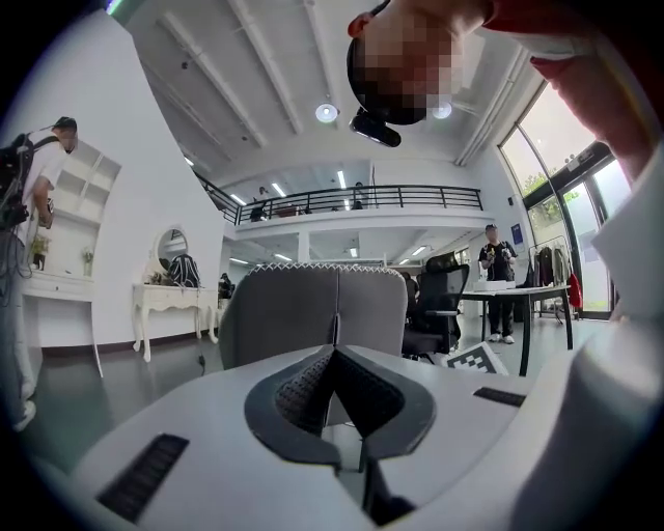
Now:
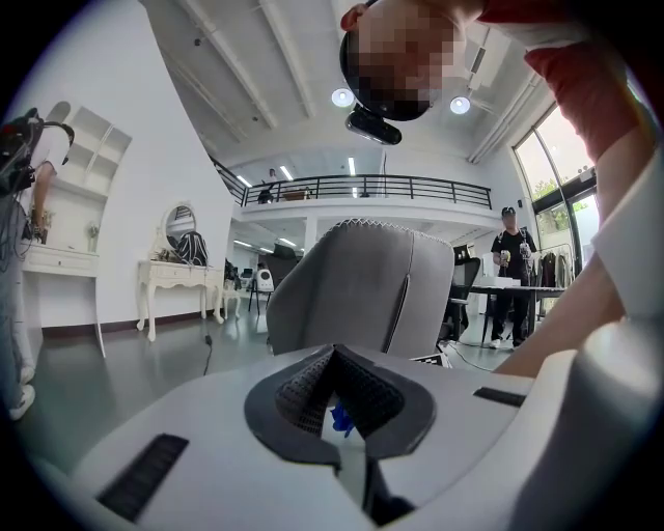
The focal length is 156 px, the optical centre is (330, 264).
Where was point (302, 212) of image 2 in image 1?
[294, 227]
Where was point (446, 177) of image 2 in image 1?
[435, 183]
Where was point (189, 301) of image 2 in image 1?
[183, 322]
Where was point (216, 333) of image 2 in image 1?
[210, 353]
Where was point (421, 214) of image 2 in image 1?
[412, 221]
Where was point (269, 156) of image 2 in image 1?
[260, 173]
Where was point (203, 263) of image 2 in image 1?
[195, 285]
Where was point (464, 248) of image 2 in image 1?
[452, 255]
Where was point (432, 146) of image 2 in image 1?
[418, 153]
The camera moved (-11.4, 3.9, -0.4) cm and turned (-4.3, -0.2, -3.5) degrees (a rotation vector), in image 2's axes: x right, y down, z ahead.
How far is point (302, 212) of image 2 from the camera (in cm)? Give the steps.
Match in image 1: (294, 227)
Lens distortion: small
With the camera's turn undone = (294, 227) rotated by (4.3, 0.2, 3.5) degrees = (297, 212)
Shift in x = 297 − 302 = -5 px, too small to triangulate
Estimated depth ≈ 333.7 cm
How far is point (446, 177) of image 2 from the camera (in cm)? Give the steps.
Match in image 1: (435, 183)
Lens distortion: too large to triangulate
Estimated depth ≈ 294.6 cm
